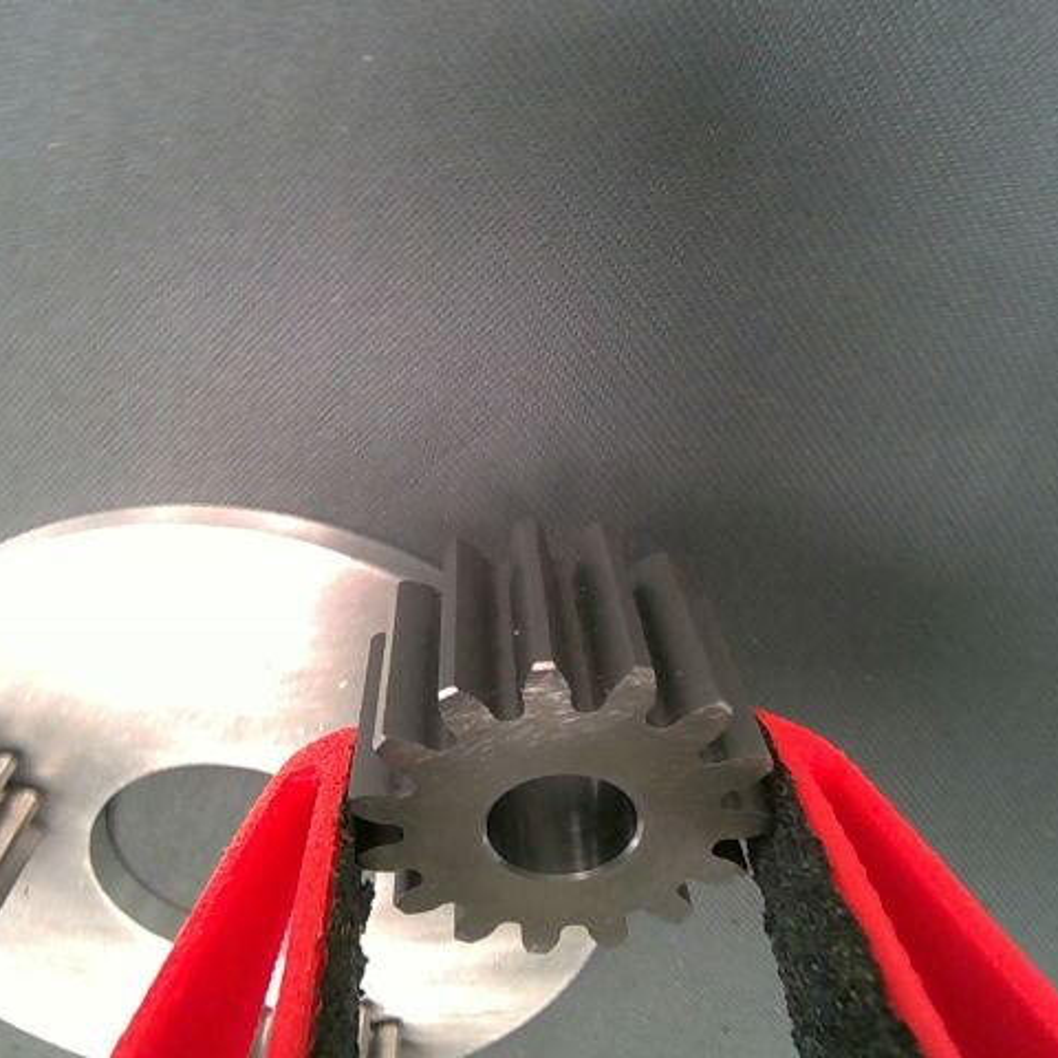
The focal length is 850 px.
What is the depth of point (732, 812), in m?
0.083
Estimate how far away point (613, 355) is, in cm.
11.6
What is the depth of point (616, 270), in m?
0.111
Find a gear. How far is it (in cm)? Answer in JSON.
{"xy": [558, 770], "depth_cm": 7.9}
